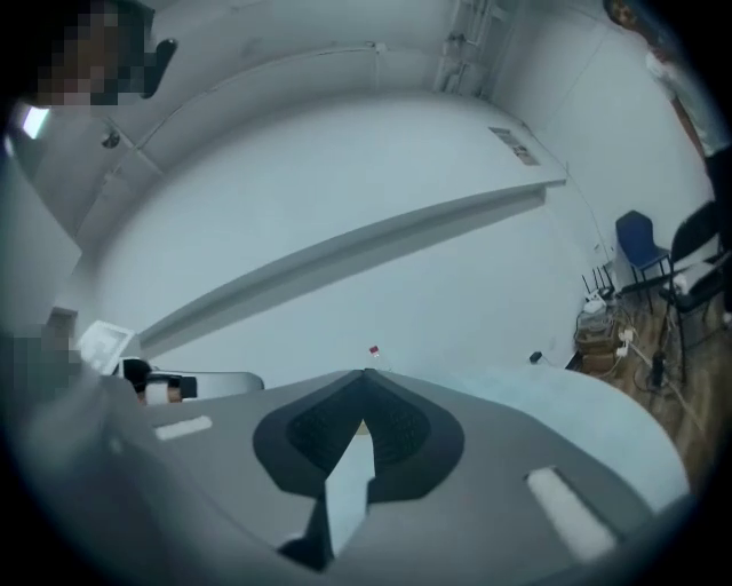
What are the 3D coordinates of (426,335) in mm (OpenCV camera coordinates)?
(315, 248, 879)

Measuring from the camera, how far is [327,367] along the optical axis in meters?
0.825

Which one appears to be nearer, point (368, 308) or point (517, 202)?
point (368, 308)

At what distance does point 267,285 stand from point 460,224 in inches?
50.94

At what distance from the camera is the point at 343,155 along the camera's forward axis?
95.1 centimetres

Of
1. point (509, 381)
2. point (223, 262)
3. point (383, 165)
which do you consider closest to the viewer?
point (509, 381)

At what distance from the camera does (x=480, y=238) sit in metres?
1.043

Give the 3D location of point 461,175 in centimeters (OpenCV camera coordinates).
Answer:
(64.2, -77.5, 96.7)

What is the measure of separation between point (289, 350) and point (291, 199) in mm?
823

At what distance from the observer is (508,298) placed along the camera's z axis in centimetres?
94.4

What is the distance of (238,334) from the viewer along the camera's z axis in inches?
32.88

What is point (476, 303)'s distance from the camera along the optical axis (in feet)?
3.049

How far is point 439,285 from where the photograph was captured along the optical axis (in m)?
0.950

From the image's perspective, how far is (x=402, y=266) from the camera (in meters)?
0.973

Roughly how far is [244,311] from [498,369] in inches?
48.54

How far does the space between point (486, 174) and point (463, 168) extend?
20.3cm

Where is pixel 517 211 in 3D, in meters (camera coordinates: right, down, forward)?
(1.295, -0.675, 1.134)

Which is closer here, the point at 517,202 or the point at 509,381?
the point at 509,381

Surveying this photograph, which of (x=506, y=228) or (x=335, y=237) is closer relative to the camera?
(x=335, y=237)

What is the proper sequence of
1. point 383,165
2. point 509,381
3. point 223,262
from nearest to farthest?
1. point 509,381
2. point 223,262
3. point 383,165

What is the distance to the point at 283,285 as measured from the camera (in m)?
0.919

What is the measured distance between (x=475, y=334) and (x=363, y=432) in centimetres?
78.8

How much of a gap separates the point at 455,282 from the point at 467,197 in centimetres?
55.5
